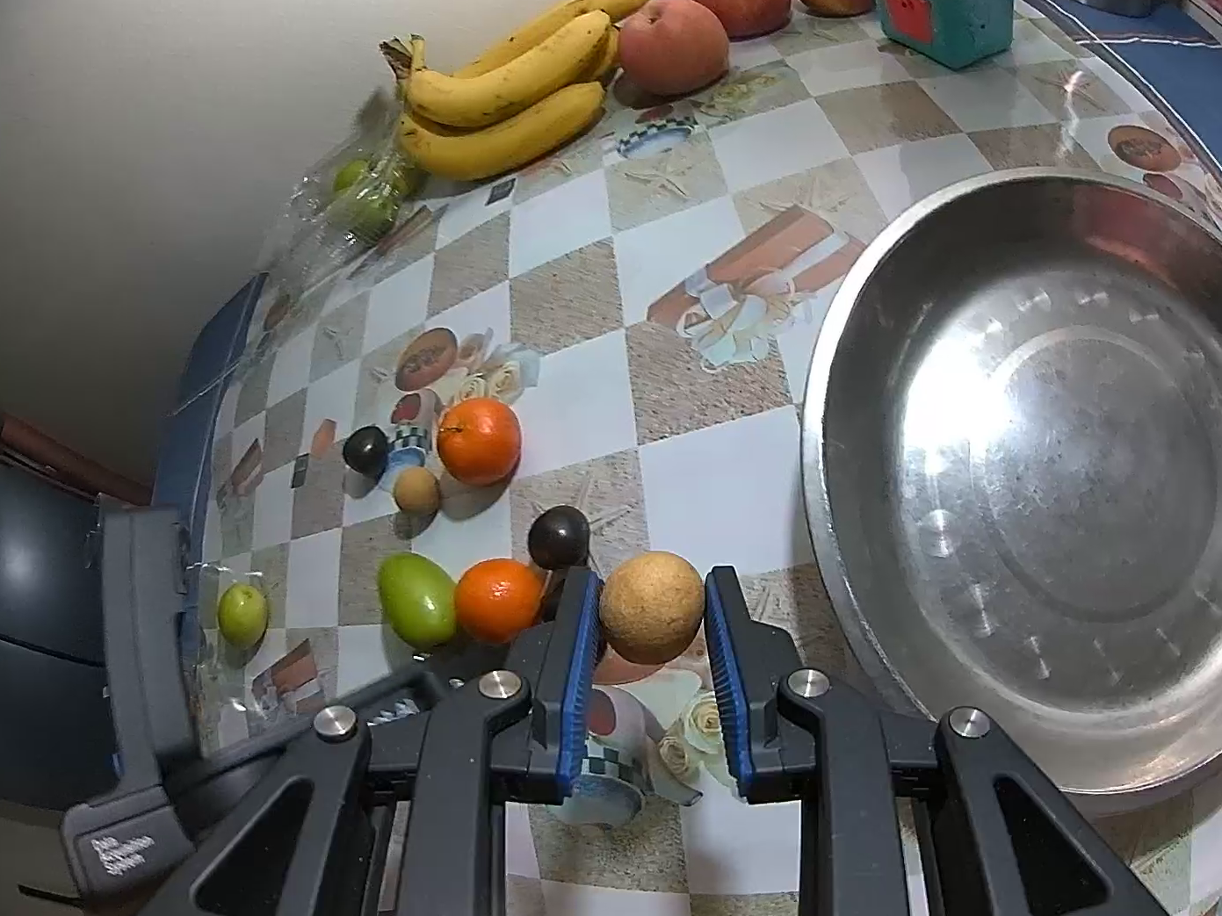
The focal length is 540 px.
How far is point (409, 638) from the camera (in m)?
0.205
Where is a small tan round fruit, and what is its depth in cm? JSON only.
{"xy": [654, 595], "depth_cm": 11.1}
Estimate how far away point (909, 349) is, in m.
0.184
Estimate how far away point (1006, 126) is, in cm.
20.0
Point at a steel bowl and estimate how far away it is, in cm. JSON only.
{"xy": [1074, 457], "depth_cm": 15.1}
